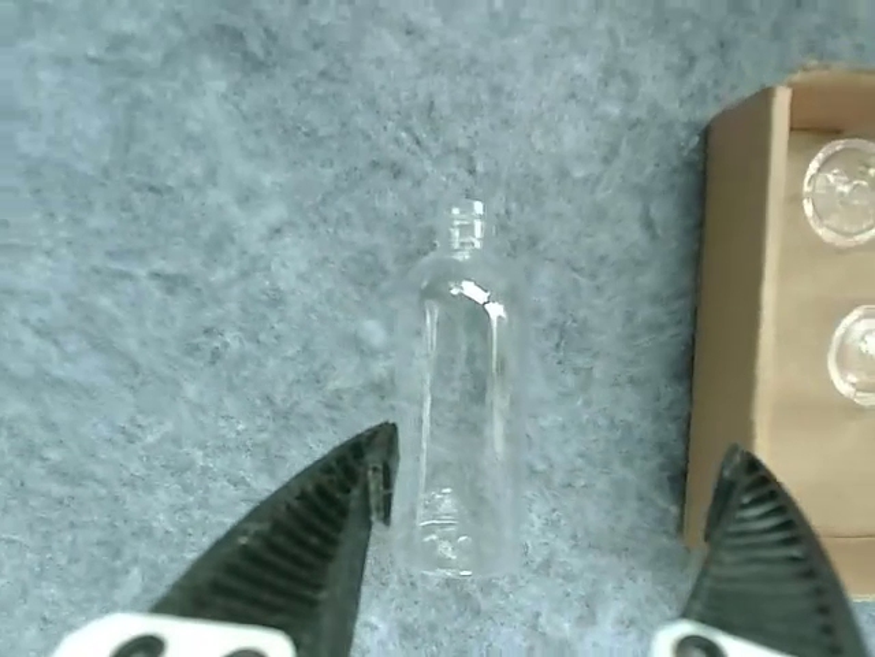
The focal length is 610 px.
Question: how long the bottle at 460,315 is, in centimetres?
Answer: 13.2

Question: Planning a pinch grasp on the bottle at 460,315: how wide is it, in centimetres?
Answer: 4.3

Question: What is the distance between the camera and the bottle at 460,315, in centimetres?
Answer: 21.2

